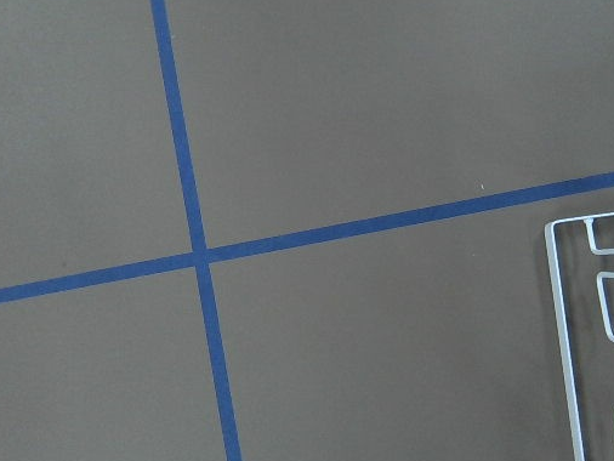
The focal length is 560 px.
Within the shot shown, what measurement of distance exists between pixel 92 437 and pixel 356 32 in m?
0.341

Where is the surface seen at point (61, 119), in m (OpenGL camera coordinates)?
(-0.178, 0.081, -0.421)

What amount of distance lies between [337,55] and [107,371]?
0.277 metres

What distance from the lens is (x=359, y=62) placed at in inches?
15.77

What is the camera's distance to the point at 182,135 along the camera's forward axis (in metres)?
0.411

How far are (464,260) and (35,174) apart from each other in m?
0.313

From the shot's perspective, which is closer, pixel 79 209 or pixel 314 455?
pixel 314 455

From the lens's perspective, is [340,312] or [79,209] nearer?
[340,312]

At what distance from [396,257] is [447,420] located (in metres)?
0.115

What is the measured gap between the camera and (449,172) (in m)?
0.388

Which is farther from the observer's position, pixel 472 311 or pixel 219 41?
pixel 219 41

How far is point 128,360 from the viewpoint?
40.3cm

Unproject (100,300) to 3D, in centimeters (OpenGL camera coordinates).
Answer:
(-14.7, -5.0, -40.8)

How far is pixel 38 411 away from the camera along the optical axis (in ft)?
1.335

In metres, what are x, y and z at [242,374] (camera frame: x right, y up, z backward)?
(-0.045, -0.100, -0.394)

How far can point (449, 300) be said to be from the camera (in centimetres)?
38.1

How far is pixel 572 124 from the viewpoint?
1.250 feet

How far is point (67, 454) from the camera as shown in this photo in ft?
1.320

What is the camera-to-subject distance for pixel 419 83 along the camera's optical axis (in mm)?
395

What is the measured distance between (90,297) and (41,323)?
40 millimetres

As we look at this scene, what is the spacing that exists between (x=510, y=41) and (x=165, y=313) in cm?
30.9
